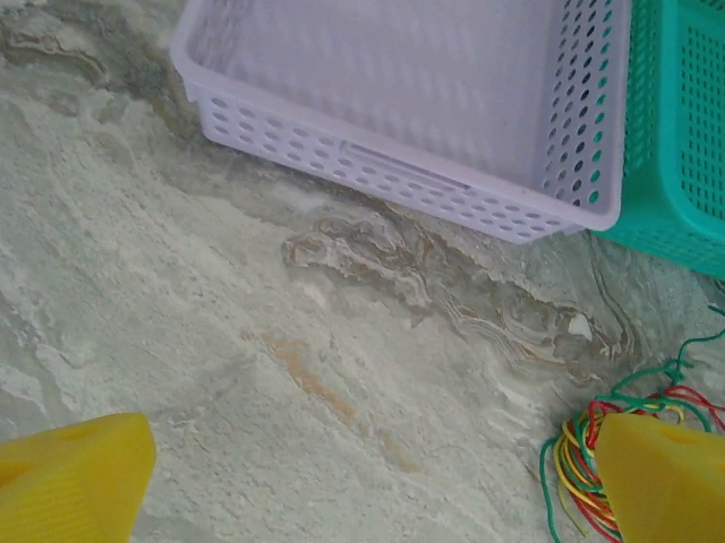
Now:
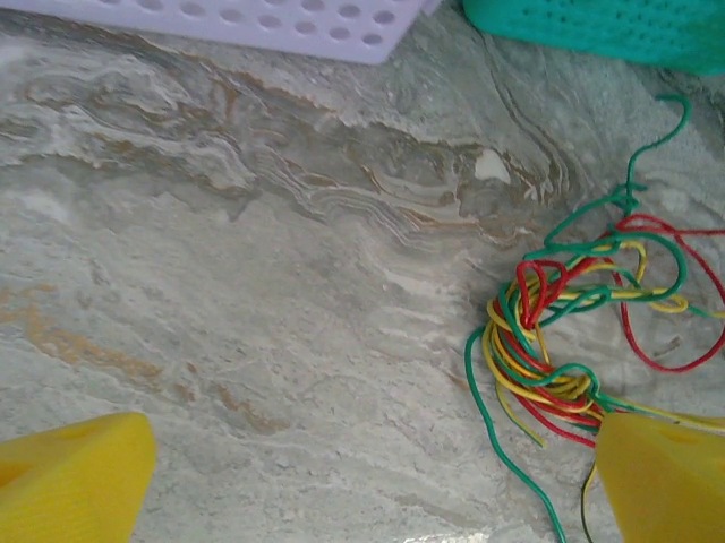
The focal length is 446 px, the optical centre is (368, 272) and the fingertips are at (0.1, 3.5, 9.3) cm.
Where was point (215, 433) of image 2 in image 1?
[376, 462]
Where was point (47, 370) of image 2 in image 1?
[294, 394]
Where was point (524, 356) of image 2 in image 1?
[584, 467]
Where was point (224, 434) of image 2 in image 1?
[381, 464]
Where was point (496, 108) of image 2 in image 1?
[591, 286]
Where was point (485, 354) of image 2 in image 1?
[554, 458]
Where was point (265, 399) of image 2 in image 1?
[409, 448]
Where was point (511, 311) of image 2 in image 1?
[580, 433]
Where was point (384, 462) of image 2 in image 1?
[473, 515]
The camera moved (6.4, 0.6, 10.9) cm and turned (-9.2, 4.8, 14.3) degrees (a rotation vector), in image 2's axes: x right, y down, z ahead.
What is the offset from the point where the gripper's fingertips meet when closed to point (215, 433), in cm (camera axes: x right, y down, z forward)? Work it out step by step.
Same point in image 1: (376, 462)
Lens distortion: small
Without the rotation = (376, 462) rotated by (9.2, -4.8, -14.3) degrees = (375, 380)
Parallax in x = 375 - 215 = 160 px
Pixels from centre = 375 - 368 = 7 px
Depth = (focal length * move right - pixels from centre * move ahead) / parallax = (446 * 6.4 - 7 * 10.9) / 160 = (2854.4 - 76.3) / 160 = 2778.1 / 160 = 17.4 cm
Right of the camera = (x - centre x) * depth / focal length = (215 - 368) * 17.4 / 446 = -6.0 cm
Down from the camera = (y - centre y) * depth / focal length = (433 - 272) * 17.4 / 446 = 6.3 cm
Offset = (right, down, depth) - fingertips = (-6.0, 6.3, 17.4) - (0.1, 3.5, 9.3) = (-6.1, 2.8, 8.1) cm
Between the fingers? no
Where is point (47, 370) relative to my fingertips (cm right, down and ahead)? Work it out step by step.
Same point in image 1: (294, 394)
Lens distortion: small
Without the rotation = (294, 394) rotated by (9.2, -4.8, -14.3) degrees = (282, 340)
Parallax in x = 282 - 47 = 235 px
Pixels from centre = 282 - 368 = -86 px
Depth = (focal length * move right - pixels from centre * move ahead) / parallax = (446 * 6.4 - (-86) * 10.9) / 235 = (2854.4 - (-937.4)) / 235 = 3791.8 / 235 = 16.1 cm
Right of the camera ~ -11.8 cm
Down from the camera ~ 3.6 cm
Offset = (right, down, depth) - fingertips = (-11.8, 3.6, 16.1) - (0.1, 3.5, 9.3) = (-11.9, 0.1, 6.8) cm
Between the fingers? no
